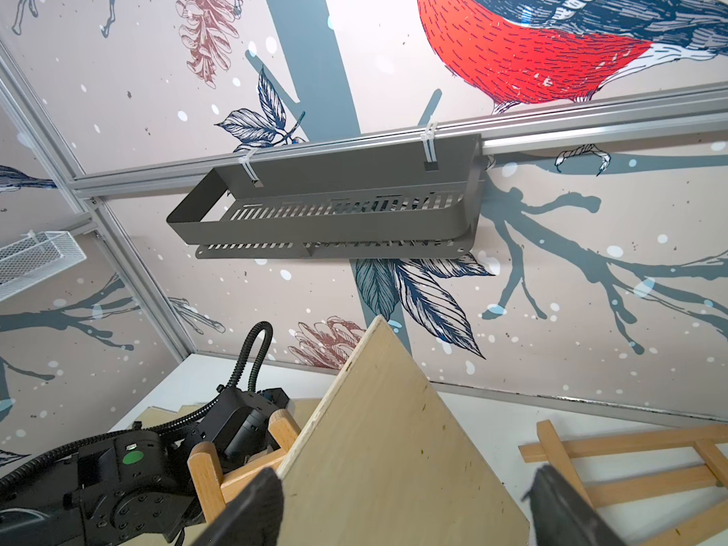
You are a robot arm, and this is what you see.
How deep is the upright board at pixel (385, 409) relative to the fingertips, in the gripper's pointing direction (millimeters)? 139 millimeters
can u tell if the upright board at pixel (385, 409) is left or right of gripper left
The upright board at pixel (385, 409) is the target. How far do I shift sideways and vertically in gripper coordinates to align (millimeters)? 19 millimeters left / 113 millimeters down
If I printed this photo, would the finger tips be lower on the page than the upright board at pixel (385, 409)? yes
